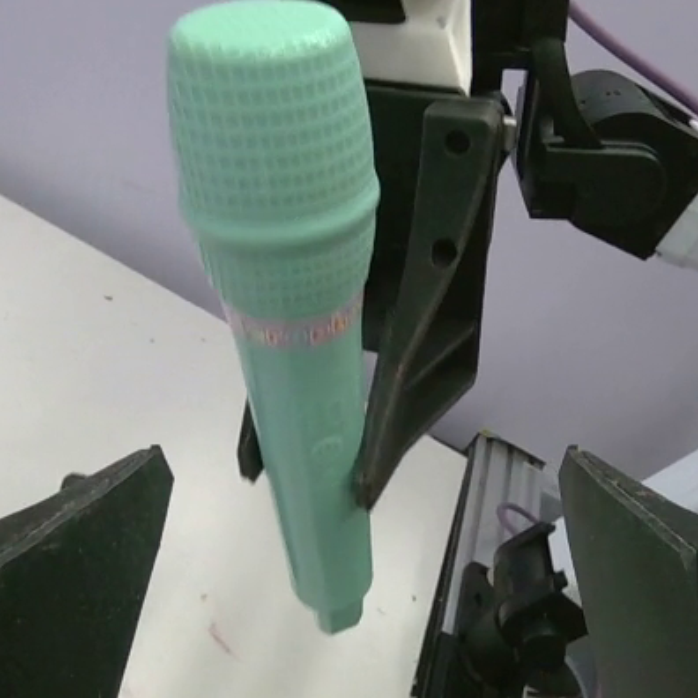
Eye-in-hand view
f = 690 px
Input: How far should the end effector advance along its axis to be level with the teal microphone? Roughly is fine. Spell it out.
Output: Forty-two millimetres
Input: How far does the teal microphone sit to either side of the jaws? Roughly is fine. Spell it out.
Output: Left by seventeen millimetres
